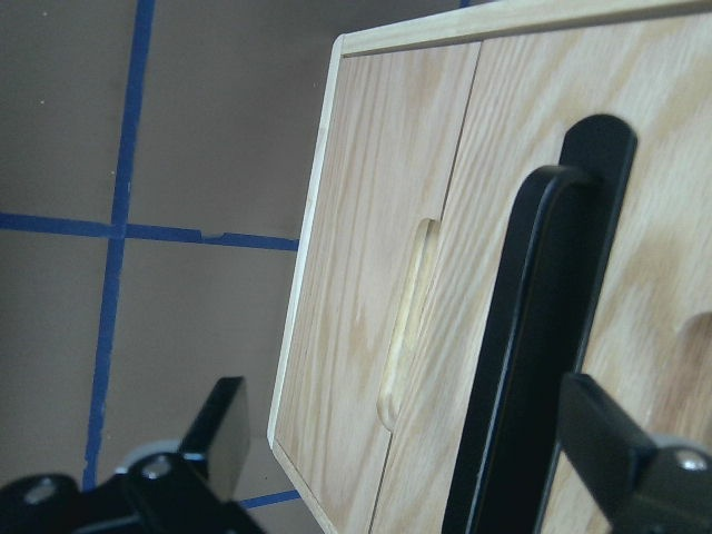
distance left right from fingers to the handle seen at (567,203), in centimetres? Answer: 5.9 cm right.
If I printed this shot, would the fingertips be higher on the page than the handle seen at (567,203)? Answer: No.
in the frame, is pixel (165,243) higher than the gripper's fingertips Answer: Yes.
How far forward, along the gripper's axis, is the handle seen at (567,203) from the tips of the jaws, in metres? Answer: Around 0.037 m.
